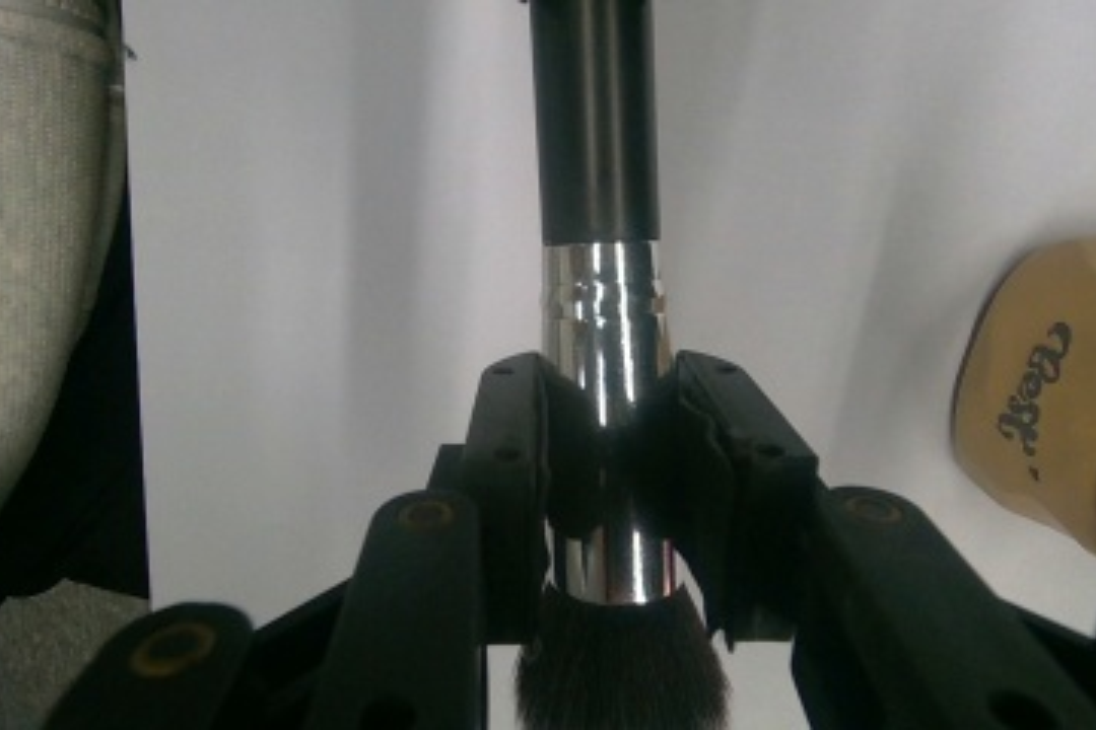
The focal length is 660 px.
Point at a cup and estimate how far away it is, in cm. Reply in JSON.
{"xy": [1079, 399], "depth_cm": 15.5}
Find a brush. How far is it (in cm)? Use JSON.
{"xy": [598, 184], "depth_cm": 8.1}
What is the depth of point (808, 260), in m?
0.190
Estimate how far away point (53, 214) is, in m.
0.205
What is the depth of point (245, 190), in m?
0.176
